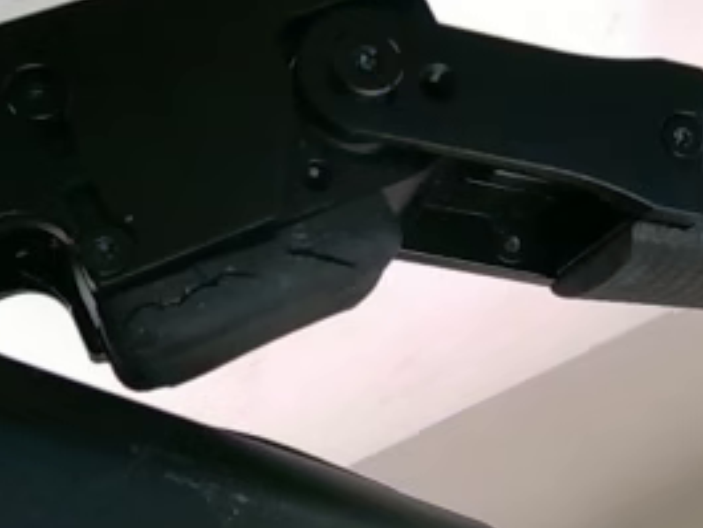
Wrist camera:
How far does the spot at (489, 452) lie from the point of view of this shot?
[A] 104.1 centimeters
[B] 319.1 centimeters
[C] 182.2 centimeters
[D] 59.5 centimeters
[A]

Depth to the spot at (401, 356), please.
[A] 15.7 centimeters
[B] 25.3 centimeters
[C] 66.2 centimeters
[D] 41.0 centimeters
[C]

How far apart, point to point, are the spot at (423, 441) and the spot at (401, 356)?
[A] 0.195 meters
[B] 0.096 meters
[A]

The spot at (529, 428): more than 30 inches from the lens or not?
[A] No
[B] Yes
[B]

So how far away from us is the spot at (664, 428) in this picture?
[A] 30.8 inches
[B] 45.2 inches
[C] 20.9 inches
[B]

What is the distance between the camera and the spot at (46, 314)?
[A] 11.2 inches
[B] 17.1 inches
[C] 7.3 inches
[B]

